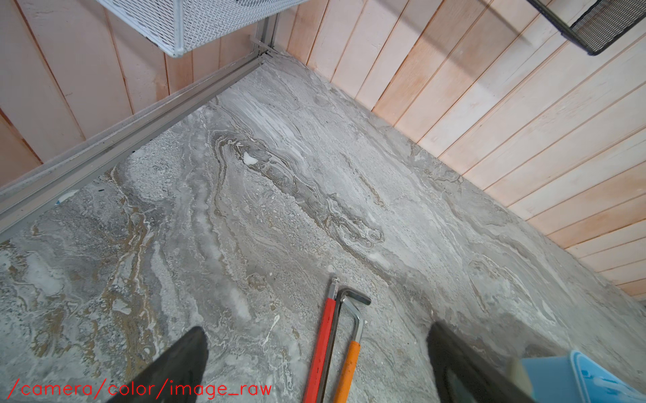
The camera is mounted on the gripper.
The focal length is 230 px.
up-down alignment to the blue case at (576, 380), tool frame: Down: 20 cm
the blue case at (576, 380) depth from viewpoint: 26 cm
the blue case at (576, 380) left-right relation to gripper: Right
